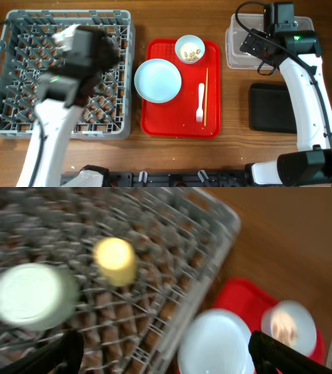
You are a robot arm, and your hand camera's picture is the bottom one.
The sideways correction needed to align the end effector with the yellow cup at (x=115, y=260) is 0.083 metres left.
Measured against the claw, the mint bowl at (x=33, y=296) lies left.
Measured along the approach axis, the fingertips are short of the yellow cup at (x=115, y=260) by 0.190 metres.
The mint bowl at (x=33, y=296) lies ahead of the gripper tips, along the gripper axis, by 0.144 metres.
